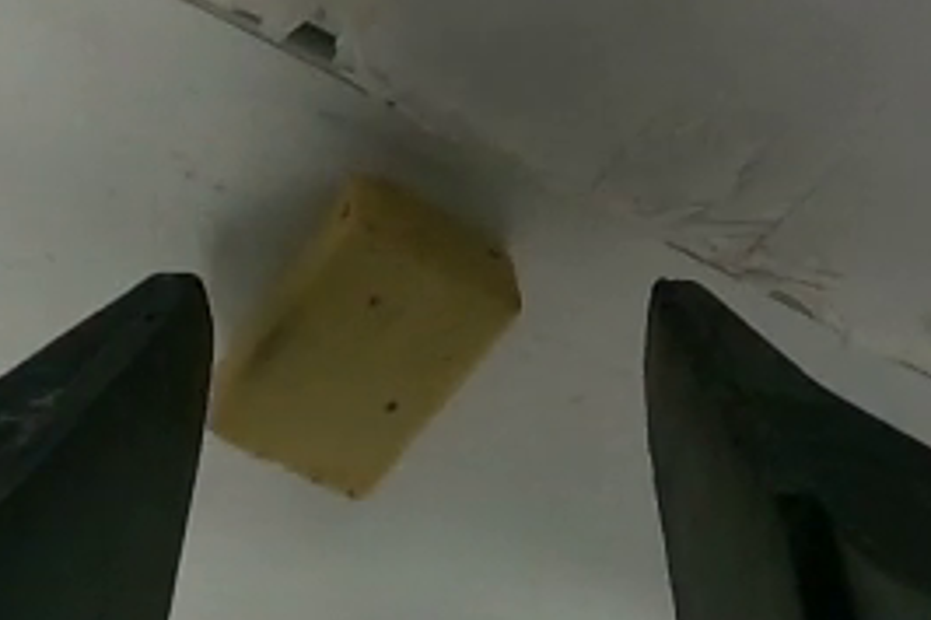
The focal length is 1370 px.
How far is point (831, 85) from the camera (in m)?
0.151
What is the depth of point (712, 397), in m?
0.105
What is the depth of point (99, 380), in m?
0.110
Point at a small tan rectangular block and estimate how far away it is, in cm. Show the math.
Location: (400, 295)
Opposite edges: (280, 464), (454, 218)
Size in pixels = sqrt((454 - 280)**2 + (464 - 218)**2) = 301 px
Actual size ~ 3.4 cm
Depth = focal length * actual size / size in pixels = 1370 * 3.4 / 301 = 15.5 cm
